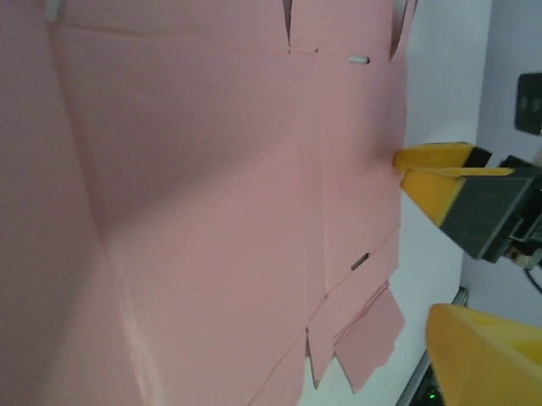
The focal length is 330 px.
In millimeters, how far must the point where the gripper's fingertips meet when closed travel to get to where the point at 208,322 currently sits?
60

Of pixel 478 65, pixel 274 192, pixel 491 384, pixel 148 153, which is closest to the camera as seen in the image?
pixel 491 384

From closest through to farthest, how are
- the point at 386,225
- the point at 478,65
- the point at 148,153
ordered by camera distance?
the point at 148,153 < the point at 386,225 < the point at 478,65

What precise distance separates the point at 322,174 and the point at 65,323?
14.8 centimetres

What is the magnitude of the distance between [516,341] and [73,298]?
115 mm

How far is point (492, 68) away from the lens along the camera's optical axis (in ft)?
1.876

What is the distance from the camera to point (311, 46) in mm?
176

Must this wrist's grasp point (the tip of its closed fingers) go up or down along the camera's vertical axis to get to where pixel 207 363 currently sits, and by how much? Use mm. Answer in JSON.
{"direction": "down", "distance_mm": 36}

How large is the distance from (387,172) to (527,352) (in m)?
0.224

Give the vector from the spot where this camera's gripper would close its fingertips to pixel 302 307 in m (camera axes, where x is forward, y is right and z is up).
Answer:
(0.109, 0.019, -0.029)

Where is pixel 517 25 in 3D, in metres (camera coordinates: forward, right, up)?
(0.554, 0.418, 0.298)

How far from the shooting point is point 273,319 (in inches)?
7.10

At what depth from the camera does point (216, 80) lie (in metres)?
0.130

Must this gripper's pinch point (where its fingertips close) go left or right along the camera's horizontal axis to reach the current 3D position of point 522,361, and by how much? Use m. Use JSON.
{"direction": "right", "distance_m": 0.045}

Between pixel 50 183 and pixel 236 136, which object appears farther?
pixel 236 136

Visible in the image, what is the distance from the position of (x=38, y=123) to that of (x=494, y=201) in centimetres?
23.5

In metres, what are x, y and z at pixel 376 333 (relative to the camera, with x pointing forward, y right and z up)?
(0.297, 0.097, -0.118)

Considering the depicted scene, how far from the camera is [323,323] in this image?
0.744 ft

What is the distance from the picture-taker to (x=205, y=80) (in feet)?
0.414

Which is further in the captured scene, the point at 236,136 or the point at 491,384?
the point at 236,136

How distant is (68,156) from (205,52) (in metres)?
0.063

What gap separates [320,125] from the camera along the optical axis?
192 millimetres

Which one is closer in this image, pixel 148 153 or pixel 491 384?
pixel 491 384

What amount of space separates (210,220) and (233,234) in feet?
0.051

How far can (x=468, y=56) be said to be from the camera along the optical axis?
46.0 cm

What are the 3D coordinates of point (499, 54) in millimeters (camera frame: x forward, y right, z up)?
(567, 398, 256)

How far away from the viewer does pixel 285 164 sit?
171 mm
